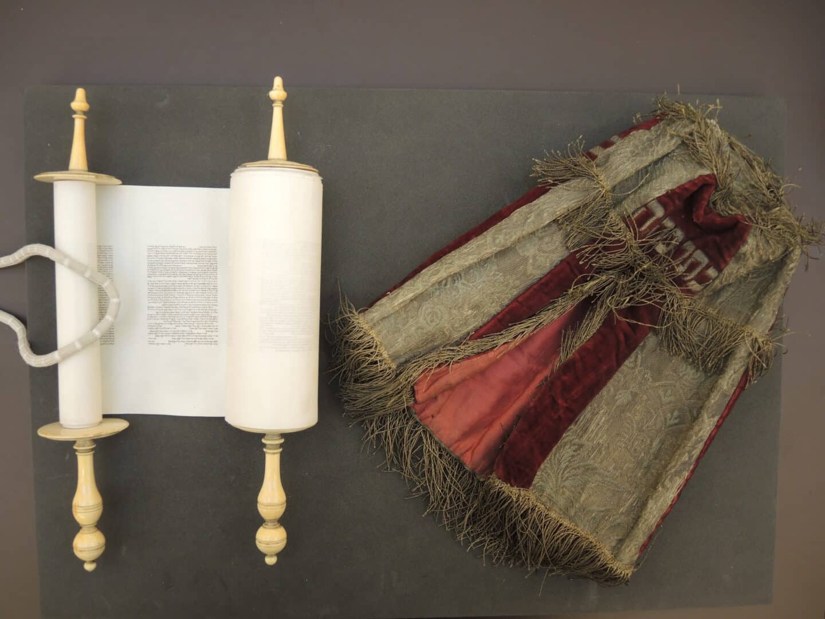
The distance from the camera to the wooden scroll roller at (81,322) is 0.40 metres.
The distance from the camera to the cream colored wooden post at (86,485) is 0.41 metres.
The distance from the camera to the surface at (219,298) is 0.44 metres.
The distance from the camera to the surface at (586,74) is 0.46 metres.
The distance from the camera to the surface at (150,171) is 0.44 metres.
